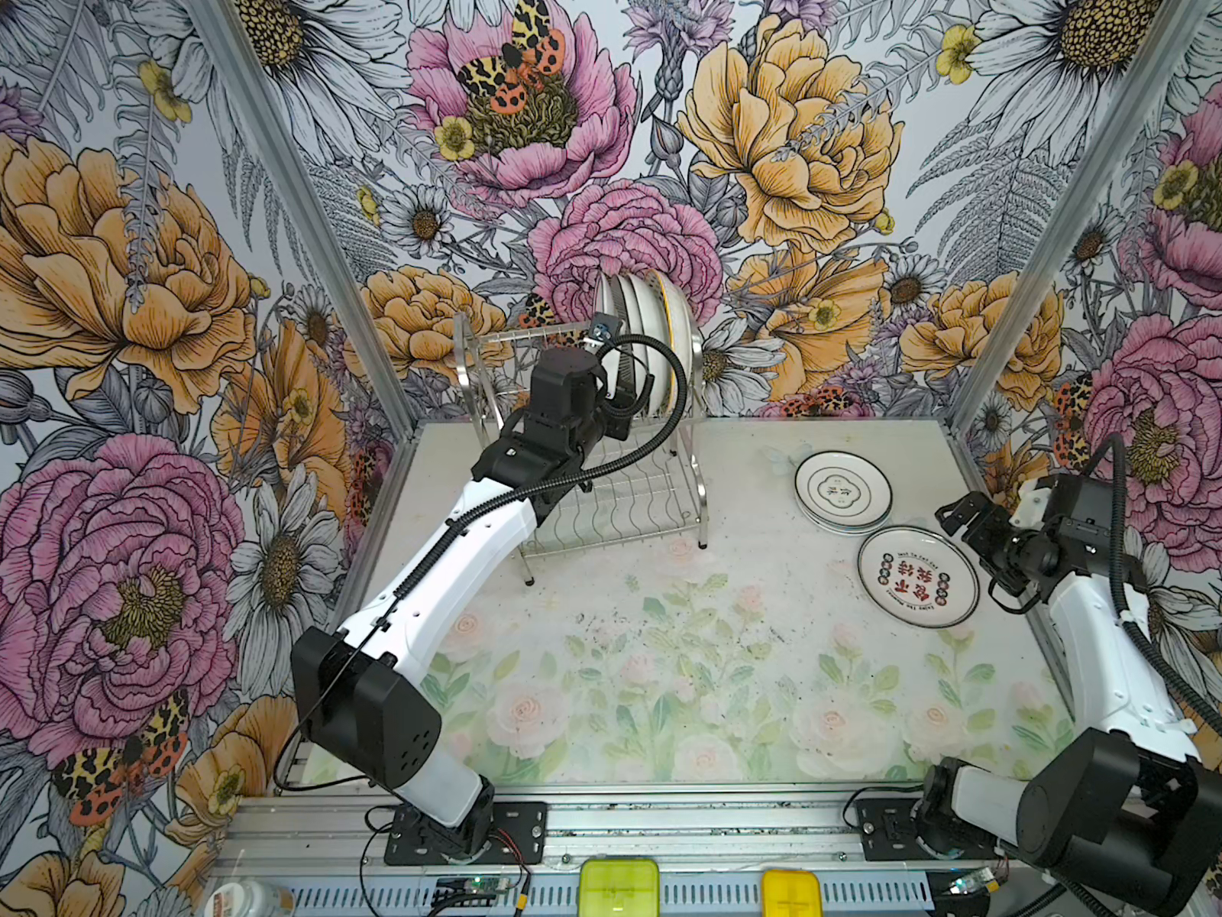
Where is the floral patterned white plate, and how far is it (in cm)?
(908, 570), 100.8 cm
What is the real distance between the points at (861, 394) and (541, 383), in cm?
87.6
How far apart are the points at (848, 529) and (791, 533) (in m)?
0.100
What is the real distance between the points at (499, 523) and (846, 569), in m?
0.694
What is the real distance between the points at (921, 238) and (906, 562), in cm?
55.2
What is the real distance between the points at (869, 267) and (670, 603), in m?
0.674
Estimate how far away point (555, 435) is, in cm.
57.8
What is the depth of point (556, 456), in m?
0.560
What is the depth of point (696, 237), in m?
0.969
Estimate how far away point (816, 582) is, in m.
0.996
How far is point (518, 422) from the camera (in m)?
0.596
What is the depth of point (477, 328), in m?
1.104
